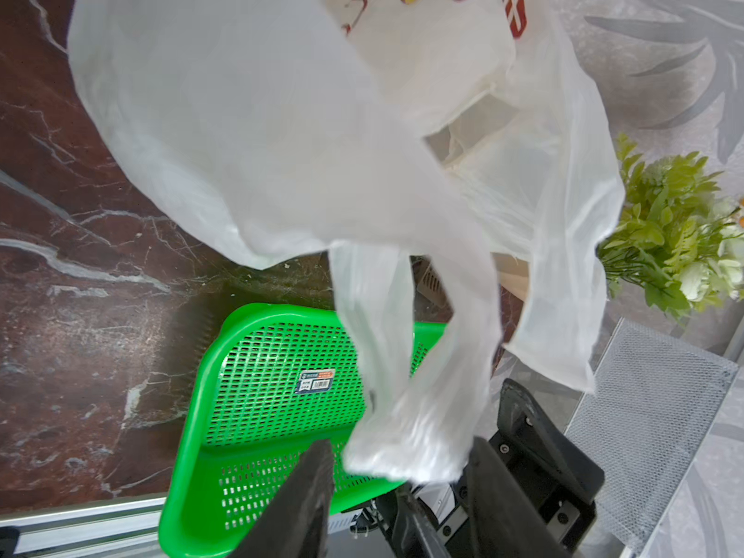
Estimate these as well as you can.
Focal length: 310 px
Prompt: Report the distance the basket located at (x=268, y=367) lies ahead of the fingertips along the gripper's heading. Round it.
Response: ~24 cm.

Prompt: sideways move needed to align with the basket located at (x=268, y=367)? Round it.
Response: 16 cm left.

